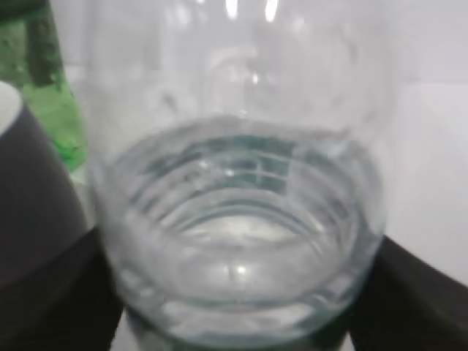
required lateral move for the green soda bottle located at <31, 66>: Left.
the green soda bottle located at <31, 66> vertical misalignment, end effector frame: 0.041m up.
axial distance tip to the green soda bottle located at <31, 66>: 0.092m.
